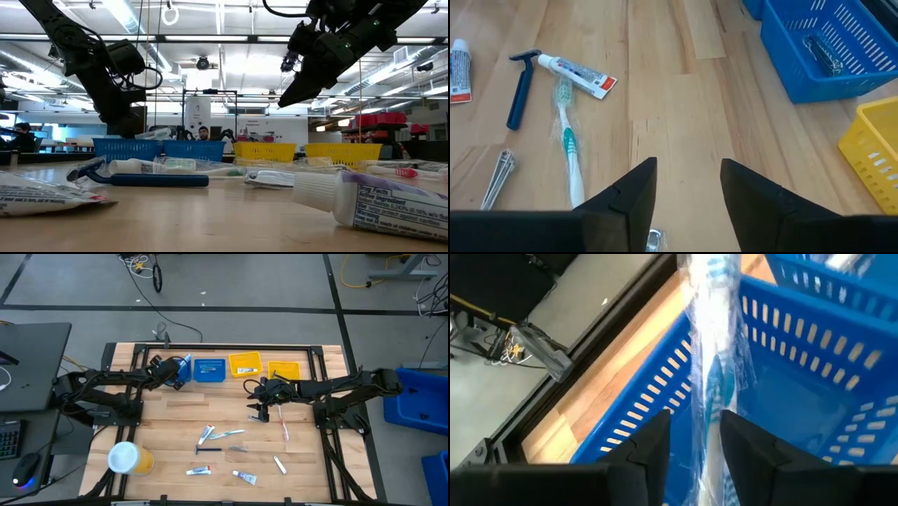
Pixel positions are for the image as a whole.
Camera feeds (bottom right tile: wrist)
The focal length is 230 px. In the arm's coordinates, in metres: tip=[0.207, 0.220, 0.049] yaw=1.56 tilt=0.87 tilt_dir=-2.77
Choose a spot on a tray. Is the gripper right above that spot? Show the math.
Tray: at (786, 428)
Spot straight below the gripper: (699, 423)
Gap right in the image ≈ 0.040 m
Gap up in the image ≈ 0.004 m
Image right, in the arm's axes = (cos(yaw), sin(yaw)) = (cos(1.56), sin(1.56)) = (0.011, 1.000)
Image up, in the arm's axes = (-sin(yaw), cos(yaw)) = (-1.000, 0.011)
Move = gap right × image right + gap up × image up = 0.040 × (0.011, 1.000) + 0.004 × (-1.000, 0.011) = (-0.004, 0.040) m
Target = tip + move = (0.207, 0.220) + (-0.004, 0.040) = (0.203, 0.260) m
Distance to move = √((-0.004)² + 0.040²) = 0.040 m
Lined up (within 0.02 m)? 0.040 ≥ 0.02, so no
